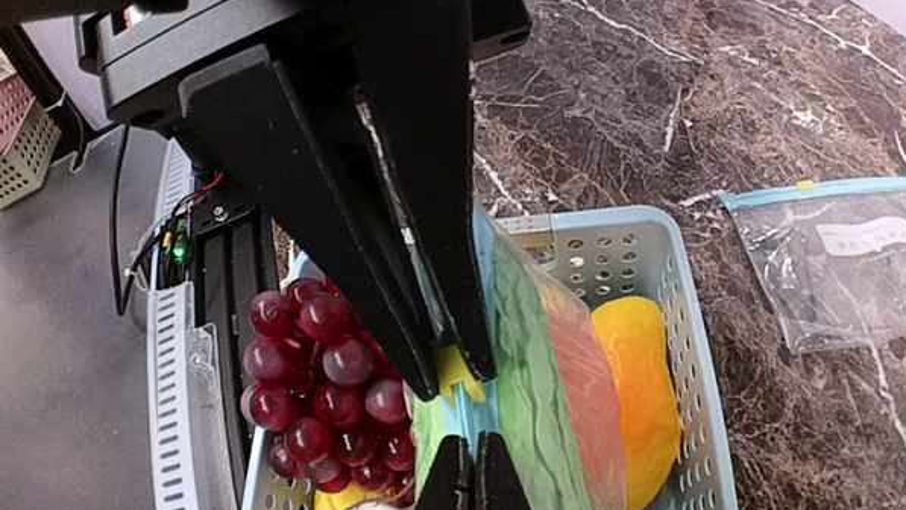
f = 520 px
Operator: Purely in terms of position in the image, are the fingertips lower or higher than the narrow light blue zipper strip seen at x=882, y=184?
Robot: lower
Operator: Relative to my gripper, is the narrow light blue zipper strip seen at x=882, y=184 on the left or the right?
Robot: right
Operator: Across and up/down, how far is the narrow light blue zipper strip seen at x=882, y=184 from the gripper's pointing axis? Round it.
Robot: right: 33 cm, down: 5 cm
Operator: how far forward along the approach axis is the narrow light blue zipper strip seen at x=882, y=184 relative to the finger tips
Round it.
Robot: 24 cm
